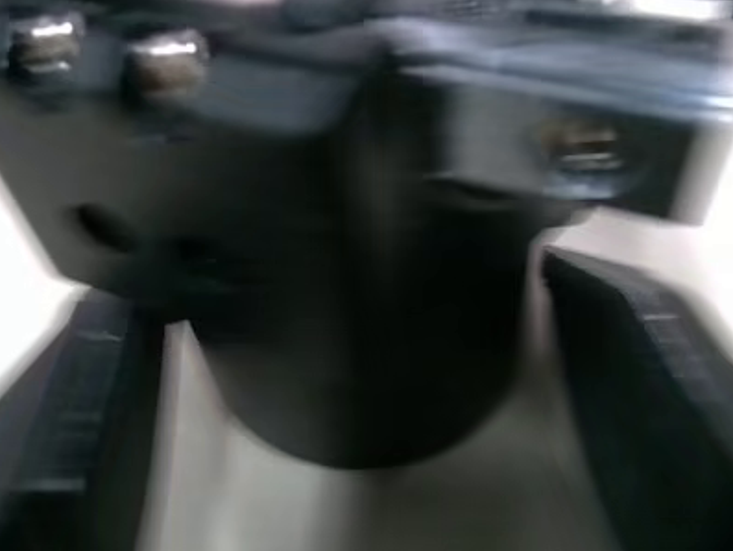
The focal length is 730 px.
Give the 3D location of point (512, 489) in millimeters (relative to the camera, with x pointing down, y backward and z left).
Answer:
(25, -91, -17)

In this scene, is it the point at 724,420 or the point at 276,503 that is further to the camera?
the point at 276,503

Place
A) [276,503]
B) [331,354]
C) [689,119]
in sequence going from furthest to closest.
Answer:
[276,503]
[331,354]
[689,119]

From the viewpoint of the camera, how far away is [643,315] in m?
0.074

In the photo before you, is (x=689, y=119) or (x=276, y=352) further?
(x=276, y=352)

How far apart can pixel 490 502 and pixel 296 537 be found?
0.078ft

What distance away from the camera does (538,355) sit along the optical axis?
0.092 meters

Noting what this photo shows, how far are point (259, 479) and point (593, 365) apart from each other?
44 millimetres

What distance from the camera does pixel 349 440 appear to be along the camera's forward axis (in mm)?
79

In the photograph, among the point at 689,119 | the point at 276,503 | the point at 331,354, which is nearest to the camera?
the point at 689,119

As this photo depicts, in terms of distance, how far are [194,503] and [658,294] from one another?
0.061m

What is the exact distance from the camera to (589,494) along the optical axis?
0.090 metres

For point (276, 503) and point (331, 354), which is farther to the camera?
point (276, 503)

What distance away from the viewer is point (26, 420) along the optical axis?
62 mm

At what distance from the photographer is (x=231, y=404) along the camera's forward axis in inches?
3.31

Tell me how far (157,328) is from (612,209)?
46mm

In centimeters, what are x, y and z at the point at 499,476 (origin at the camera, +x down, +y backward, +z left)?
(2.4, -9.2, -1.6)

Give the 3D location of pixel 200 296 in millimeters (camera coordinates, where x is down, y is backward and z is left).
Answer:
(2, -66, 15)

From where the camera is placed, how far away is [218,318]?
68mm

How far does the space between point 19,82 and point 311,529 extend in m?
0.062

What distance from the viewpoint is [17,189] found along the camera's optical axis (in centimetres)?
6.3

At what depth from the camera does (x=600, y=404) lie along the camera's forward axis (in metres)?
0.079
